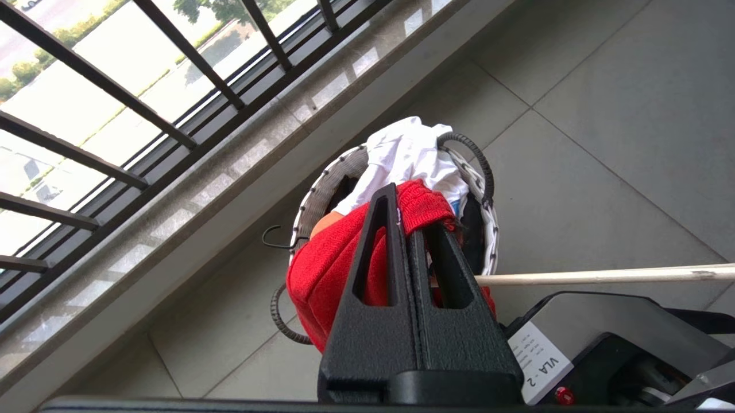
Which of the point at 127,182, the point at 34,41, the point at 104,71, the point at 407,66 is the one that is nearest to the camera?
the point at 34,41

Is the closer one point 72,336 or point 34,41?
point 34,41

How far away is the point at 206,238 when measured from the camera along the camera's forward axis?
2.901 ft

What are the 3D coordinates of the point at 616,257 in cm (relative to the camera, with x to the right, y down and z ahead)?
(58.5, 10.8, 86.8)

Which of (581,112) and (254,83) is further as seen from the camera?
(581,112)

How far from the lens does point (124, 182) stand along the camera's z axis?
0.732m

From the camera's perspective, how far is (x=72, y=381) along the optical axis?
0.976m

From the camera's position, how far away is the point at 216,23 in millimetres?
648

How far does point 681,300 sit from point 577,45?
70.7cm

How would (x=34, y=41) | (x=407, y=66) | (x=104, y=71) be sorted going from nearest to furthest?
(x=34, y=41)
(x=104, y=71)
(x=407, y=66)

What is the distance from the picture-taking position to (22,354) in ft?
2.538

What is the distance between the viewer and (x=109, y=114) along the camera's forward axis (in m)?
0.643

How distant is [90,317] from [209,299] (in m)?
0.278

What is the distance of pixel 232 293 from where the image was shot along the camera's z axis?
1019mm

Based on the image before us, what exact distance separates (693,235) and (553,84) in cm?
49.9

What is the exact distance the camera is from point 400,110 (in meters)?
1.059

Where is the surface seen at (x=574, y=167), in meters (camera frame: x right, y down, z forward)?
(0.528, -0.114, 0.945)

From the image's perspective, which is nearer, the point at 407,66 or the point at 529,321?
the point at 529,321

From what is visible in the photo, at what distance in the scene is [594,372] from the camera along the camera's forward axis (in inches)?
23.88

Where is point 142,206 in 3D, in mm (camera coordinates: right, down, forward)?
(-468, -12, 774)

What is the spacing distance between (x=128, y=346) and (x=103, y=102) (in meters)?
0.730

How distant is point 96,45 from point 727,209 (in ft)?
4.236

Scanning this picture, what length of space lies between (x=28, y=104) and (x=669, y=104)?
133.7cm
